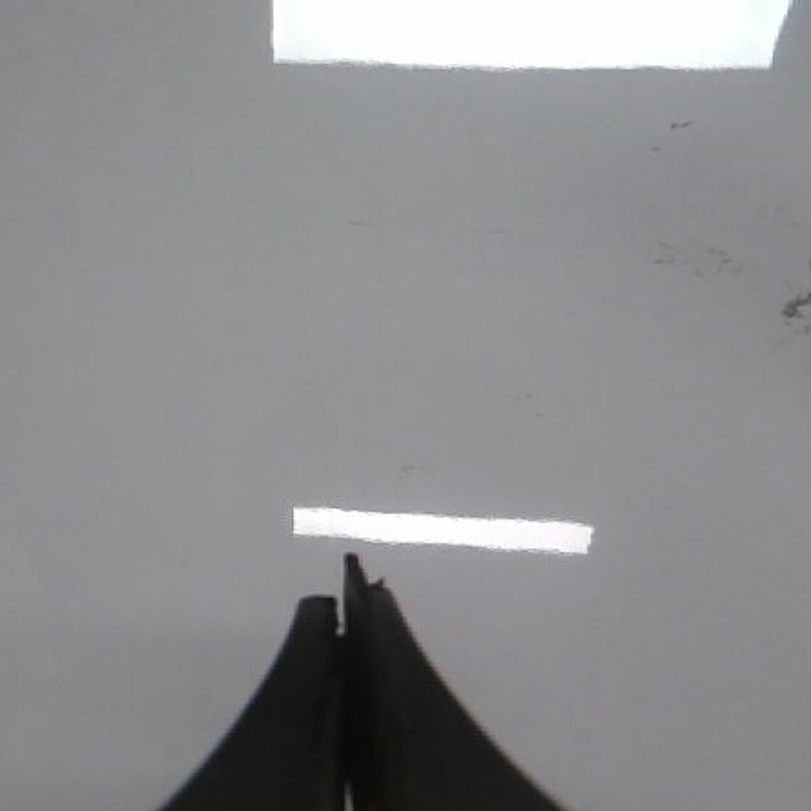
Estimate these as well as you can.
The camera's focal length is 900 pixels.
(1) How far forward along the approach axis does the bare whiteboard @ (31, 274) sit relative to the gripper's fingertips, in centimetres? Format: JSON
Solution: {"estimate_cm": 26.1}
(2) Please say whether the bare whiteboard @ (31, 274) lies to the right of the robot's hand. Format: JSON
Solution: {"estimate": false}
